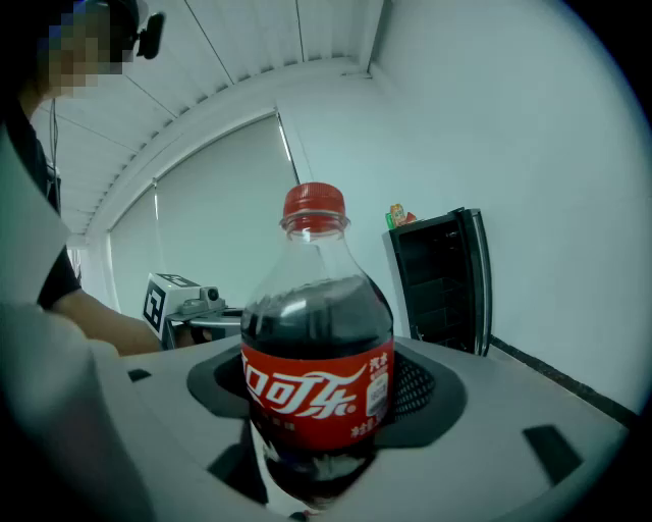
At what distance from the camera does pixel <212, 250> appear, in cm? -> about 122.3 cm
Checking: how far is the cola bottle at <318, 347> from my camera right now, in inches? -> about 2.4 in
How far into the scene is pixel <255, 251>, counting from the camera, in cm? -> about 117.3 cm
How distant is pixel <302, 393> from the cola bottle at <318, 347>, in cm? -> about 2.3 cm
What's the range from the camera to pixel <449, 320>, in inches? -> about 34.0 in
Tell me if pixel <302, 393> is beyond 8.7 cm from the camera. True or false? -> false
